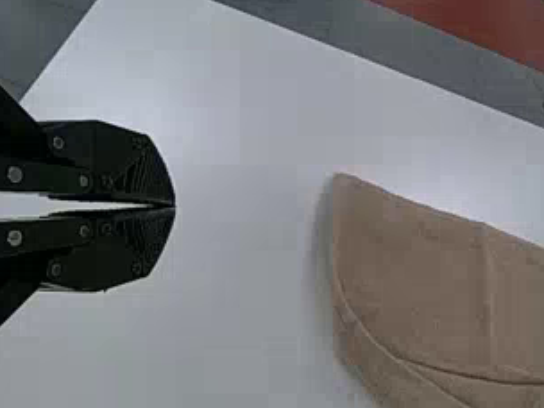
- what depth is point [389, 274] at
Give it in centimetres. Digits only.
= 39.1
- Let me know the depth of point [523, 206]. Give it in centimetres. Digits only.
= 47.6
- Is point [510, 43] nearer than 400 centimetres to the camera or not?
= yes
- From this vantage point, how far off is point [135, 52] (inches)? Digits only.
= 17.5
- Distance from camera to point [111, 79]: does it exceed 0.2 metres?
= yes
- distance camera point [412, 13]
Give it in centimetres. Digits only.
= 205.1
